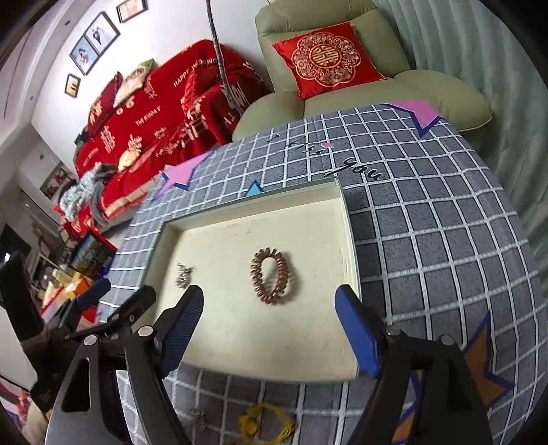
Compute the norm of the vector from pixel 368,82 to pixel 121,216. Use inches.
73.6 inches

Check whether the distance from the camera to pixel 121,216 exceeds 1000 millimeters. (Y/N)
Y

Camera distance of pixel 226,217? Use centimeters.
31.0 centimeters

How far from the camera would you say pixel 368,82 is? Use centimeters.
65.0 centimeters

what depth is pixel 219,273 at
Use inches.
10.4 inches

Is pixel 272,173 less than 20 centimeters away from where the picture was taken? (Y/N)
N

